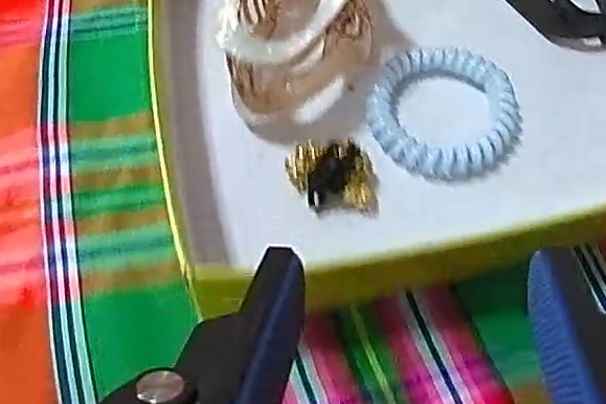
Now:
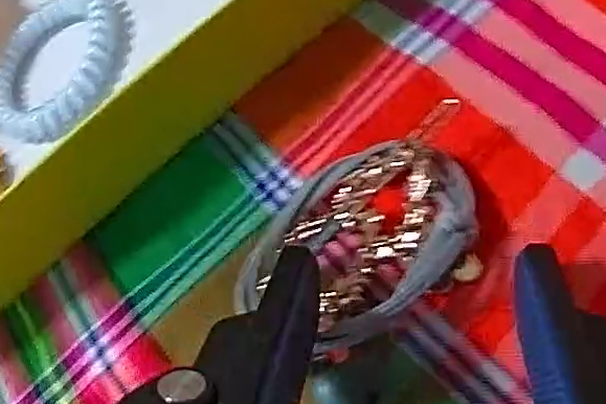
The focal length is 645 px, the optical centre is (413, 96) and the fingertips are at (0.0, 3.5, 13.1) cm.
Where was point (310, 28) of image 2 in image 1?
out of view
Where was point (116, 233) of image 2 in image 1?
[482, 293]
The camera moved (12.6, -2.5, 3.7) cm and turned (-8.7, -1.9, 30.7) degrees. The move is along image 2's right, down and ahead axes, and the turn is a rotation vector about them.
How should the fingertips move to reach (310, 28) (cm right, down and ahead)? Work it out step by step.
In image 1: out of view, so can't triangulate
Estimated depth ≈ 17.0 cm
Right of the camera = (x - centre x) × depth / focal length = (310 - 413) × 17.0 / 645 = -2.7 cm
Down from the camera = (y - centre y) × depth / focal length = (28 - 96) × 17.0 / 645 = -1.8 cm
Offset = (right, down, depth) - fingertips = (-2.7, -1.8, 17.0) - (0.0, 3.5, 13.1) = (-2.7, -5.3, 3.9) cm
Between the fingers? no
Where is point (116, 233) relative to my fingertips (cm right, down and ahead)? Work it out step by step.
In image 1: (482, 293)
Lens distortion: too large to triangulate
Estimated depth ≈ 15.6 cm
Right of the camera ≈ -7.9 cm
Down from the camera ≈ 3.6 cm
Offset = (right, down, depth) - fingertips = (-7.9, 3.6, 15.6) - (0.0, 3.5, 13.1) = (-7.9, 0.1, 2.5) cm
Between the fingers? no
